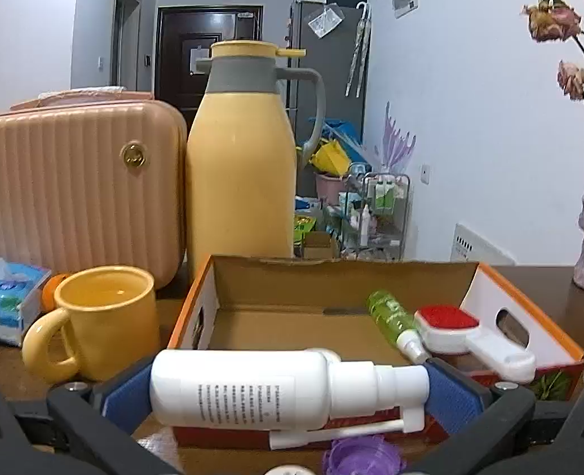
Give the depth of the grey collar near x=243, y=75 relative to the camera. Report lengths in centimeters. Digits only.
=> 45.6
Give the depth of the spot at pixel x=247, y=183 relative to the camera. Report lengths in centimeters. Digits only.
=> 47.3
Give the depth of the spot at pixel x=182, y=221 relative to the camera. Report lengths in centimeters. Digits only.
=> 49.9
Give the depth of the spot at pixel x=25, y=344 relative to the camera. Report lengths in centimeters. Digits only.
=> 28.3
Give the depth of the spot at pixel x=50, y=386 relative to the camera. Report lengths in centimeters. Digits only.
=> 31.7
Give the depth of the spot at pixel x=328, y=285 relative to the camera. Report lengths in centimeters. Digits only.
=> 47.6
